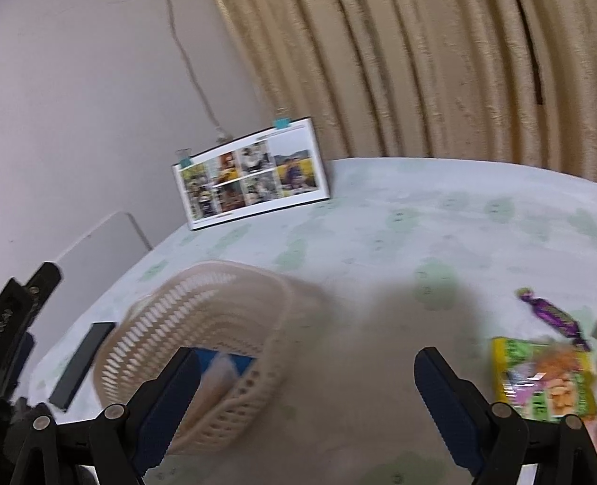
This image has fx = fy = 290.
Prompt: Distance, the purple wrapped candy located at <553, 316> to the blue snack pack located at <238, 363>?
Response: About 26.2 centimeters.

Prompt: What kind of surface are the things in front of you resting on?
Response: They are on a white surface with a faint green pattern.

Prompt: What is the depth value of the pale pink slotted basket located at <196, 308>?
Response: About 28.0 centimeters.

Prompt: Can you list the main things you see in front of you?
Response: basket, photo card, snack packet, purple wrapped item, black flat object, curtain

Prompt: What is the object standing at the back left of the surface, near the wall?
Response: a card with a collage of photos

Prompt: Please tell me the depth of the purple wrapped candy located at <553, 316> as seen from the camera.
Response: About 16.2 centimeters.

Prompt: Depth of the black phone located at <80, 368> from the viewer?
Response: About 30.5 centimeters.

